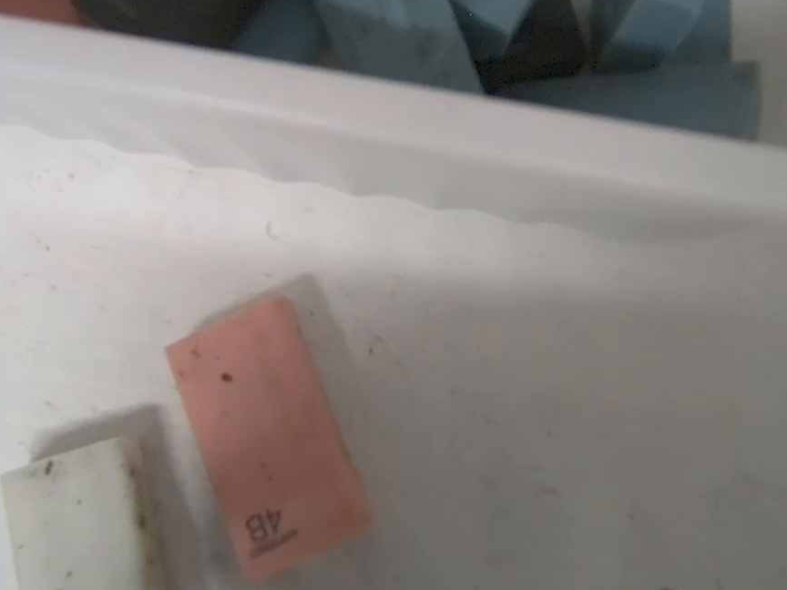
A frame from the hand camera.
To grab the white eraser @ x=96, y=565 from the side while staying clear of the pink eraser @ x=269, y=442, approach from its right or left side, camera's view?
left
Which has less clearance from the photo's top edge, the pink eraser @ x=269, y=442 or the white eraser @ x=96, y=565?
the pink eraser
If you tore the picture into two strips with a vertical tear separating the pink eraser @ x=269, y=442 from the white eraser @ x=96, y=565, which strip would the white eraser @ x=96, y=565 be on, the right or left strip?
left
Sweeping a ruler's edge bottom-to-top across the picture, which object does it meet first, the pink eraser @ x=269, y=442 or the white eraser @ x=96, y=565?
the white eraser
